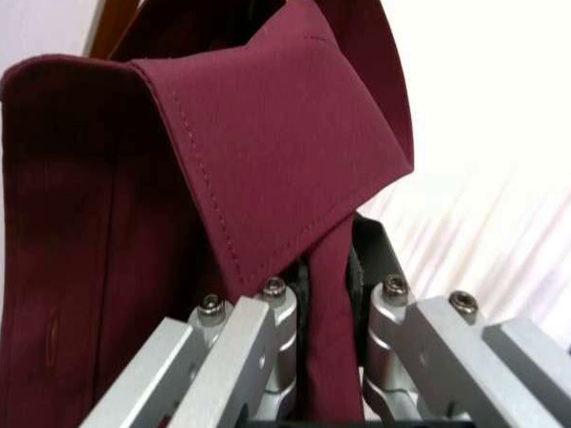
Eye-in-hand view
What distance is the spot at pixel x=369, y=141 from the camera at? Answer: Its depth is about 12.0 cm.
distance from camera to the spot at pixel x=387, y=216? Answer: Roughly 45.4 cm from the viewpoint.
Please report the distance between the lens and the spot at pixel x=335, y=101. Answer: The spot at pixel x=335, y=101 sits about 12.0 cm away.
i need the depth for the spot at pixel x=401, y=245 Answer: The spot at pixel x=401, y=245 sits about 43.4 cm away.
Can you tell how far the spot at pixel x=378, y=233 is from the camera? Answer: Around 12.0 cm.
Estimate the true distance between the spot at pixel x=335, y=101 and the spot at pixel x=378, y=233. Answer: Best guess: 4.2 cm.
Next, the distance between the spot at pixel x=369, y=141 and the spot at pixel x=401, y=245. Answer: Close to 34.4 cm.
